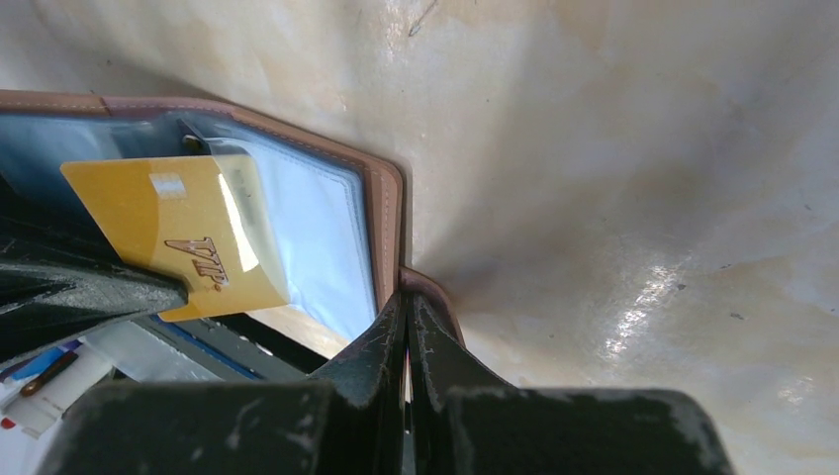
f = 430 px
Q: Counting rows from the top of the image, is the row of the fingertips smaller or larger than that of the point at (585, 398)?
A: smaller
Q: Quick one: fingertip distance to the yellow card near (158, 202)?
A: 0.087 m
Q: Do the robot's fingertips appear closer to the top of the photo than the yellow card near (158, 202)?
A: no
